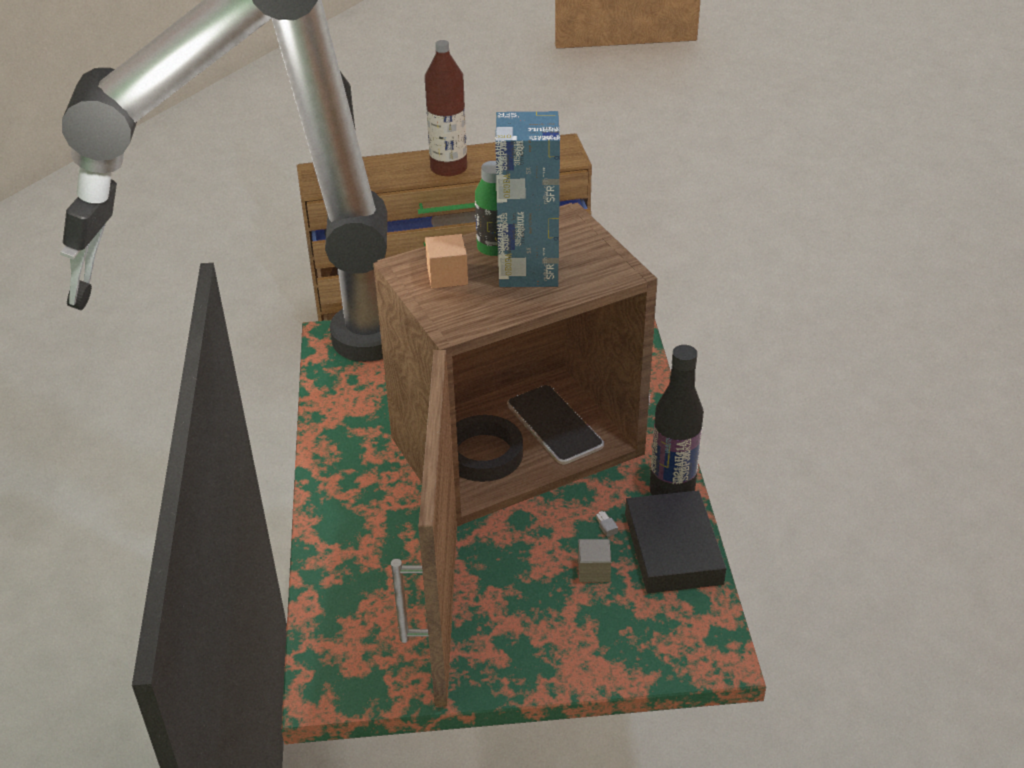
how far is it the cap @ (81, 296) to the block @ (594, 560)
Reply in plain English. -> Approximately 84 cm.
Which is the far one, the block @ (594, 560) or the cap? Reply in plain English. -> The cap is the more distant one.
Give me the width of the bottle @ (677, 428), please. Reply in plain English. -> It's about 6 cm across.
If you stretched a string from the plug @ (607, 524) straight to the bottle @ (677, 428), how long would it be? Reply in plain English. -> About 16 cm, straight-line.
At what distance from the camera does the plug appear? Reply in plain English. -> 160 cm.
